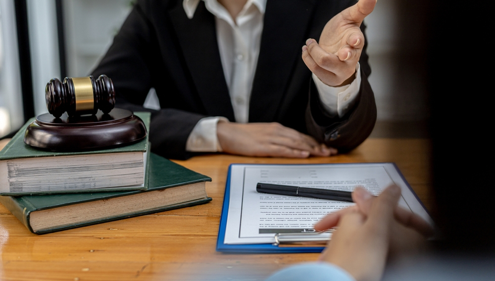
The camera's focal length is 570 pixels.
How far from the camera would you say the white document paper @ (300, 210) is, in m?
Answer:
0.653 m
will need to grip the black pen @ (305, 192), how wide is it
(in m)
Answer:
0.011 m
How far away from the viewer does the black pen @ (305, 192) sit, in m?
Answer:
0.695 m
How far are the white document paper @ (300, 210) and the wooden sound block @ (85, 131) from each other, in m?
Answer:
0.263 m
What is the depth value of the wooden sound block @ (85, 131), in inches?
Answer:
25.5 in
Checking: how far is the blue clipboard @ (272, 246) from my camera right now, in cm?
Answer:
58.0 cm
